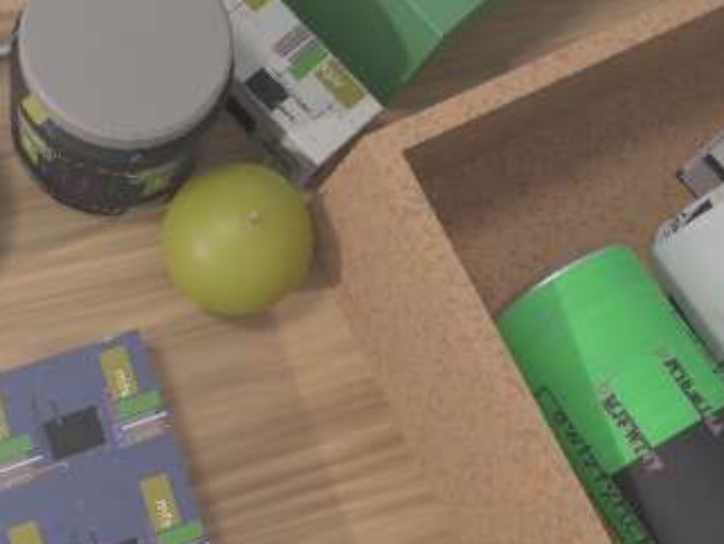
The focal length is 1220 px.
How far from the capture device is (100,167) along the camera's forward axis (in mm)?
458

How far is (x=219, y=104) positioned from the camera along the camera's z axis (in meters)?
0.465

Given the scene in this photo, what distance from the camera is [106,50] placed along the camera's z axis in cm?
43.9

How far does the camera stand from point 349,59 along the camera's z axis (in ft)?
1.854

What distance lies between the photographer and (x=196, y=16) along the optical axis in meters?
0.451

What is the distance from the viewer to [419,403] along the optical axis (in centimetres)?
51.4

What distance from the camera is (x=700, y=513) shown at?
44.1cm

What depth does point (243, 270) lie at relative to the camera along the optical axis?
0.489 meters

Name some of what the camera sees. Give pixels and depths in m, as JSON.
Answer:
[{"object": "box", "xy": [270, 43], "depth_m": 0.527}, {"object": "can", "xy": [653, 425], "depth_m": 0.449}]
